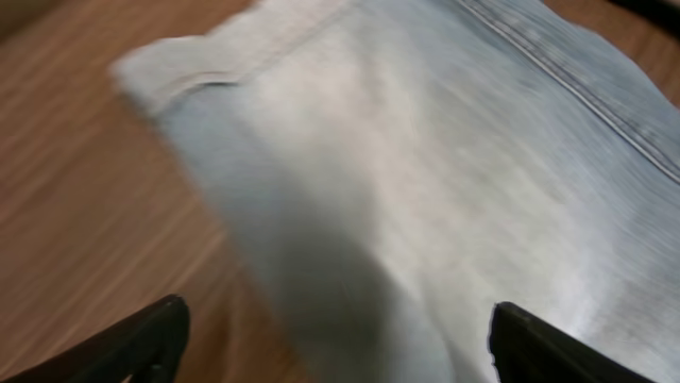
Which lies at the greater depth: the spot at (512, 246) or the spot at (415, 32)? the spot at (415, 32)
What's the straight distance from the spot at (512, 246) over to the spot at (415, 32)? roughly 12.9 cm
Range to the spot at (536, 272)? roughly 16.7 cm
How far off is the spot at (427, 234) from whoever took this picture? roughly 16.9 cm
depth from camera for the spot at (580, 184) roughly 18.0 cm
